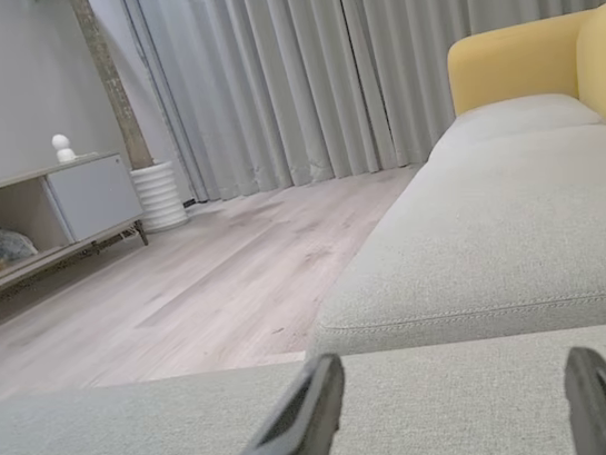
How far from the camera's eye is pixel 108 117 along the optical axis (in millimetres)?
3645

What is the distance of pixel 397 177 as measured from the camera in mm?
3342

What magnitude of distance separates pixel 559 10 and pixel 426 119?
1005 millimetres

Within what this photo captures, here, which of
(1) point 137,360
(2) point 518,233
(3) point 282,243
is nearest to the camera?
(2) point 518,233

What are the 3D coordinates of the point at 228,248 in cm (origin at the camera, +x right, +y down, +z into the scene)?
(-32.7, 10.5, 268.4)

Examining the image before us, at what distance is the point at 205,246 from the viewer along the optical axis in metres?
2.86

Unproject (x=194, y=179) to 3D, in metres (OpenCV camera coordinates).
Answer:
(-0.727, -0.310, 4.254)

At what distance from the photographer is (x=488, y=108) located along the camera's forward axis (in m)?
2.35

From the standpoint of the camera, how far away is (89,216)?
2.89 metres

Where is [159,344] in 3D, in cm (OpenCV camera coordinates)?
(-41.0, 34.5, 171.2)

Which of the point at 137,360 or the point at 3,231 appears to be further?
the point at 3,231

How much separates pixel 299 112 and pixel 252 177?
0.57 metres

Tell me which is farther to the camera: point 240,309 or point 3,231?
point 3,231

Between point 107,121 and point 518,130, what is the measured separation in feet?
8.89

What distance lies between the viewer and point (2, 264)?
262.2 centimetres

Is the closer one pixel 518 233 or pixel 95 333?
pixel 518 233

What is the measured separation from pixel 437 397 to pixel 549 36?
255.5cm

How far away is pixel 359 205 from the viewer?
112.41 inches

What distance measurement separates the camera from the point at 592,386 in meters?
0.08

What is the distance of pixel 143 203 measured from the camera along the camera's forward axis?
3409 millimetres

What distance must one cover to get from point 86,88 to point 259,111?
0.98 metres

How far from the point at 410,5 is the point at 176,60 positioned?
1.56m

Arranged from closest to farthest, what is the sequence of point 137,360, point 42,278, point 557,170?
point 557,170
point 137,360
point 42,278
